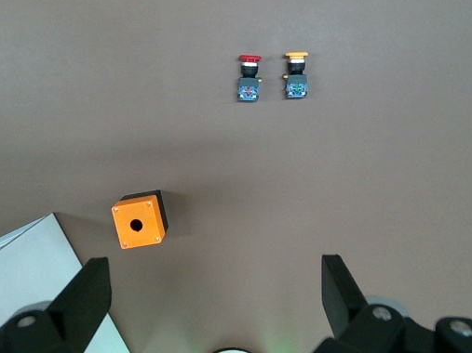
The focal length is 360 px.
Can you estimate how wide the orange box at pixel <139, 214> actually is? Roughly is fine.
~8 centimeters

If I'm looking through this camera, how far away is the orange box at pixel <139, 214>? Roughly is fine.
~61 centimeters

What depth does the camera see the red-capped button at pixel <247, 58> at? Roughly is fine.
~60 centimeters

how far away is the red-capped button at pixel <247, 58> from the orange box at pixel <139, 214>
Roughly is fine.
~32 centimeters

